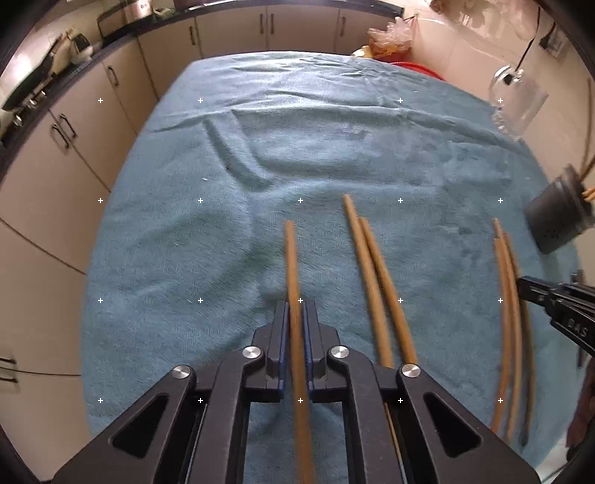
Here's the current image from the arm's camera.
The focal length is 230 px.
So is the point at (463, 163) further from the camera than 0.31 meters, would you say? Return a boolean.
False
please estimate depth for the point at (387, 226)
0.15 meters
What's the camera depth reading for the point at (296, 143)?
0.18 meters
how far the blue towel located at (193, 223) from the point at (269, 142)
0.09 meters
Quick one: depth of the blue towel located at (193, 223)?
0.15 meters
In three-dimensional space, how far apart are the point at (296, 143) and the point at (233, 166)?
0.06 meters
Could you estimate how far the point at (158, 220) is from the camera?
0.15 meters
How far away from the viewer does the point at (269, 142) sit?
0.18 meters
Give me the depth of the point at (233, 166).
0.17 meters
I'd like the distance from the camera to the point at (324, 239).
0.15 meters
